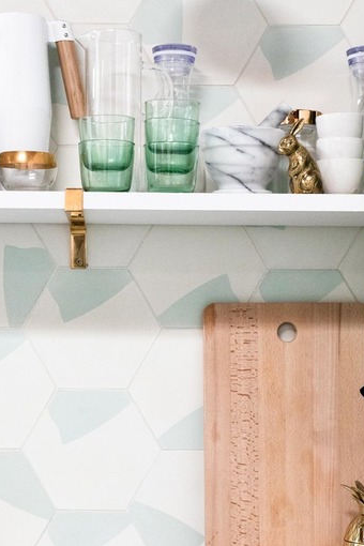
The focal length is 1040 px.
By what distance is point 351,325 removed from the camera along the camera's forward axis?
5.68 feet

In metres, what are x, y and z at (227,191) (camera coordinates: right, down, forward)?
(0.07, -0.12, 1.61)

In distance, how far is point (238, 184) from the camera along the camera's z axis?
5.24 feet

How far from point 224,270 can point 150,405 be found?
257mm

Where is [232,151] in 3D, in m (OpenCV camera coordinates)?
(0.08, -0.18, 1.59)

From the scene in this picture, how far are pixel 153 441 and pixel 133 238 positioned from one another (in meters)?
0.34

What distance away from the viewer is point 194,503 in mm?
1723

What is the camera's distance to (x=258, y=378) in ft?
5.61

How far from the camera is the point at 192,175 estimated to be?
1605mm

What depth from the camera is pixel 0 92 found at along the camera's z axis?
1.64 meters

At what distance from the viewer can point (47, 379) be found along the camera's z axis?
172cm

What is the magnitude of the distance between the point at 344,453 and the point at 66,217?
59cm

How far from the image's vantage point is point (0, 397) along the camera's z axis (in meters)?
1.72

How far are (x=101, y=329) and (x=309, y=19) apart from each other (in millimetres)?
627

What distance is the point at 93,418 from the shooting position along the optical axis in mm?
1725

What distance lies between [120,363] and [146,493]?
22 centimetres

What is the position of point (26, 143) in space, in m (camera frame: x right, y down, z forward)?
(-0.24, -0.20, 1.63)

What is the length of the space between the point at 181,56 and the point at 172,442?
0.63 meters
